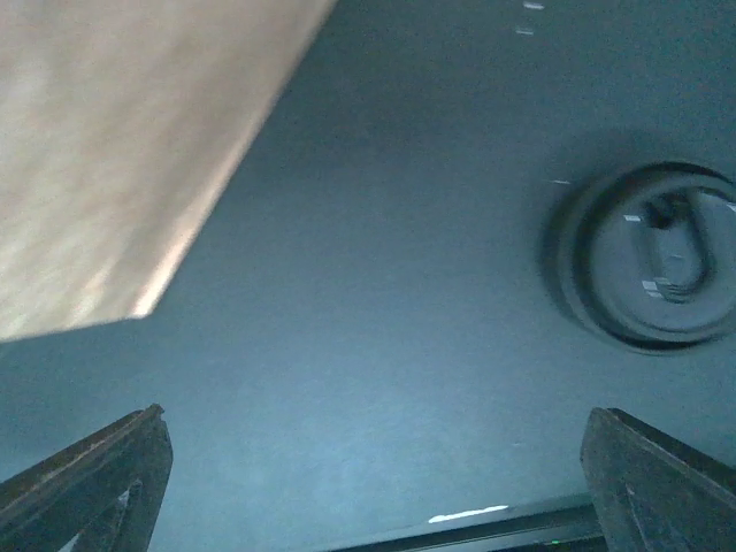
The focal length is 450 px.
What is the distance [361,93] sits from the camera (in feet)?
0.83

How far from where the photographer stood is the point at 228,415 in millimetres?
280

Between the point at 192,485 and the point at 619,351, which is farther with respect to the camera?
the point at 192,485

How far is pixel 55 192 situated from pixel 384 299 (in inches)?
6.44

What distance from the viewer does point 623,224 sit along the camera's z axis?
0.19 meters

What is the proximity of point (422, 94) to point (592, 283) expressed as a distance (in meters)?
0.14

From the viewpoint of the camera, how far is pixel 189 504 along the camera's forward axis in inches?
11.35

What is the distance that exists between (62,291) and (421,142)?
194mm

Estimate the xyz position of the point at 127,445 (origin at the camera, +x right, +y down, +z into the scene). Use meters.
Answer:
(-0.042, 0.030, 0.080)

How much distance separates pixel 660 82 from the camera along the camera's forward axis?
0.753 feet

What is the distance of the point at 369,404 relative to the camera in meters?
0.27

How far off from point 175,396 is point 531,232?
23.7 centimetres

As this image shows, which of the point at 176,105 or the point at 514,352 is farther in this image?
the point at 514,352

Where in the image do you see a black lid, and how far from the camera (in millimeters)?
[650, 259], 192 millimeters

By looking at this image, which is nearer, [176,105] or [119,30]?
[119,30]

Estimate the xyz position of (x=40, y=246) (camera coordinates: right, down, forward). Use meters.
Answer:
(-0.127, -0.012, 0.176)

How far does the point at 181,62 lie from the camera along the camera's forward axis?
181 millimetres

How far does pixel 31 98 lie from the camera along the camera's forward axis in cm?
13.7
